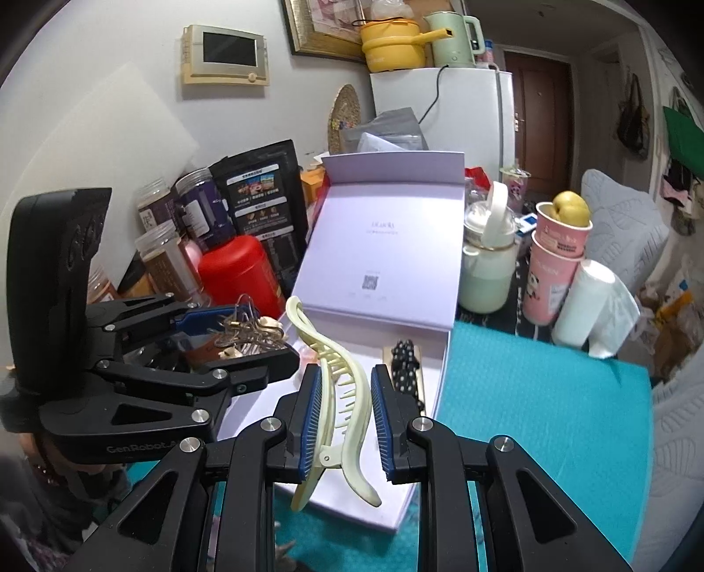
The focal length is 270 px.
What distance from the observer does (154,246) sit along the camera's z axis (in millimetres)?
258

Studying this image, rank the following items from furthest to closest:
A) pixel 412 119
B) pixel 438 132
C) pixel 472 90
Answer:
pixel 438 132 > pixel 472 90 > pixel 412 119

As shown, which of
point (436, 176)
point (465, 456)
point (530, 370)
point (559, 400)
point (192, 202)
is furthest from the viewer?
point (436, 176)

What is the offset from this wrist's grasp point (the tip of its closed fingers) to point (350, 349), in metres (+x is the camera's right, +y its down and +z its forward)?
(0.005, 0.030, 0.240)

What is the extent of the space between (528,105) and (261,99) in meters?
3.45

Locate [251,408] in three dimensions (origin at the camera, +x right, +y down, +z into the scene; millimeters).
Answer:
(-121, 138, 314)

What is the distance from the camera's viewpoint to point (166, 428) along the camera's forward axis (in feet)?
0.24

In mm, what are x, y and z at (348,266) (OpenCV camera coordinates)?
(3, -46, 365)

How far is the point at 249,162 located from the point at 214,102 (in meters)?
0.24

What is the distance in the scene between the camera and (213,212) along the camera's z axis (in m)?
0.34

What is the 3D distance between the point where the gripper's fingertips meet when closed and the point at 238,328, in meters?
0.07

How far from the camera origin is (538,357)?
29.0 cm

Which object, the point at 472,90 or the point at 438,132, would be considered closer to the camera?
the point at 472,90

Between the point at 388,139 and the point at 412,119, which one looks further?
the point at 388,139

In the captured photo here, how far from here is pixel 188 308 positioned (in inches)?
6.31

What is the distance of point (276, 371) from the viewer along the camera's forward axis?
0.14m

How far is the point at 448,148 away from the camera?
0.80m

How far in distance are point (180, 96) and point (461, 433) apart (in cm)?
70.2

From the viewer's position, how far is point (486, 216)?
313mm

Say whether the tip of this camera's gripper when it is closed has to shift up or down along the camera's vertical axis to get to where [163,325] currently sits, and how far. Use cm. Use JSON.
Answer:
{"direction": "up", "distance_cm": 2.0}

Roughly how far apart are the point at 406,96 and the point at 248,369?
0.99m

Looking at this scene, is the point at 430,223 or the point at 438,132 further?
the point at 438,132

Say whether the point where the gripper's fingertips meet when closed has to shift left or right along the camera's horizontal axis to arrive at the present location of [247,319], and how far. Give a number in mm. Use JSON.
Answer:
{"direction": "left", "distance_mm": 62}

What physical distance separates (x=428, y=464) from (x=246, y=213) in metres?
0.42

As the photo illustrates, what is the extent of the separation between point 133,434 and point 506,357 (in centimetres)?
37.3

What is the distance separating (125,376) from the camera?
0.290 ft

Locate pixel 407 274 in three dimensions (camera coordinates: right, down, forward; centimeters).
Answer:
(7.6, -3.2, 33.3)
